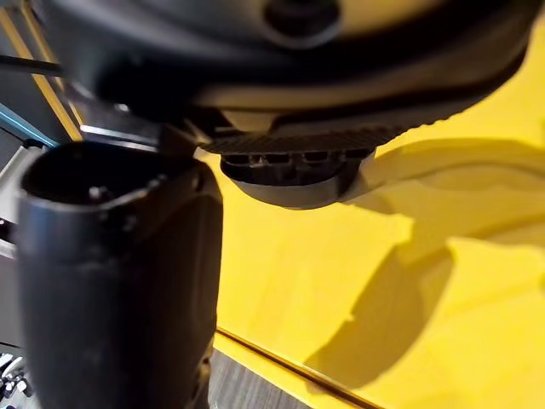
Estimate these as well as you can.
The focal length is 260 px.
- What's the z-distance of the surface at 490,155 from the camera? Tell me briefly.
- Estimated at 17.1 cm.
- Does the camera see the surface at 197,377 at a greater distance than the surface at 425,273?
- No.
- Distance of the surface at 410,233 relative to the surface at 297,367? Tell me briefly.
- Straight line: 12.2 cm.
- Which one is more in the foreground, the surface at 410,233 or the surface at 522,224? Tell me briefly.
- Closer: the surface at 522,224
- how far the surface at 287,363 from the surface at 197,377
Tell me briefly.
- Approximately 13.4 cm.
